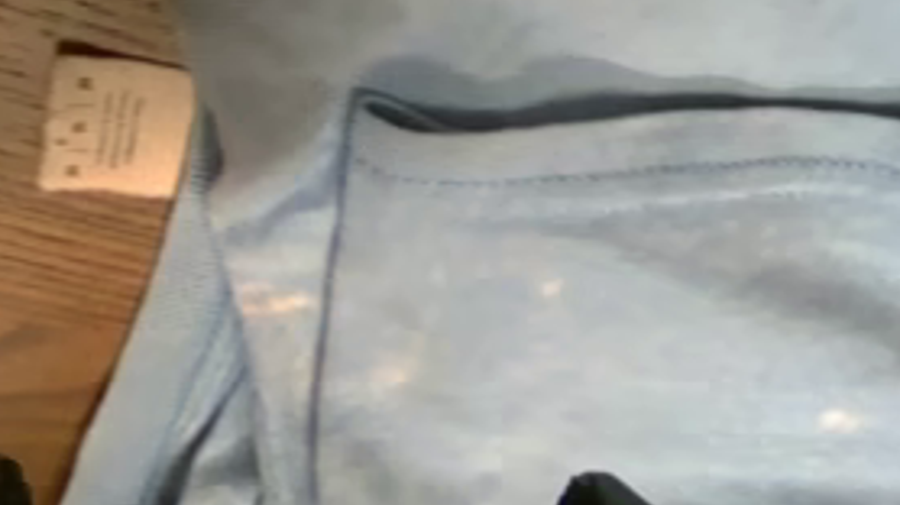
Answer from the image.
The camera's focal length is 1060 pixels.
For the small white tag at x=118, y=124, the width is two centimetres.
From the viewpoint of this photo, the small white tag at x=118, y=124 is seventeen centimetres away.
